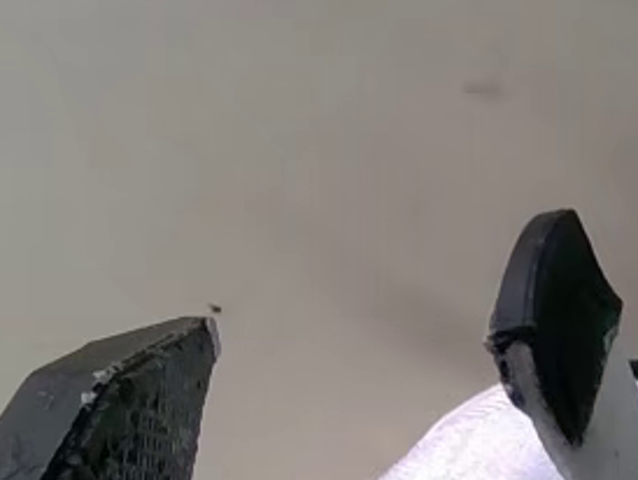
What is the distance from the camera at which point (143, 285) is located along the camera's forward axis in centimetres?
17.1

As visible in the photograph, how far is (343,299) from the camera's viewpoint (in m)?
0.180

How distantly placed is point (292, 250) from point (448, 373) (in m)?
0.039

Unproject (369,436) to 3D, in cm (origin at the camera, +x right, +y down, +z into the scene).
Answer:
(0.9, 3.6, 16.4)

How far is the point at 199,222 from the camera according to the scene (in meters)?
0.182

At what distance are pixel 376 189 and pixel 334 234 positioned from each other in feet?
0.053

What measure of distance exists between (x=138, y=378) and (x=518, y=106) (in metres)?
0.160

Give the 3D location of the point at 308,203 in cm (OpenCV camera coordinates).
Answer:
(-0.2, -0.7, 19.1)

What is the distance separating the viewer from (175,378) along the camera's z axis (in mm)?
92

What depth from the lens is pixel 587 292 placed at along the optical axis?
0.317ft

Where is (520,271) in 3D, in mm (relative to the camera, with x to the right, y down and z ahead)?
(20, 3, 91)

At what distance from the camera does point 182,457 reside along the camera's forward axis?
94 mm

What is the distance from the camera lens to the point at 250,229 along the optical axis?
0.602 ft

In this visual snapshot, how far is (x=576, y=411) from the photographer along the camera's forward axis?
0.301 ft

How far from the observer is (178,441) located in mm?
92
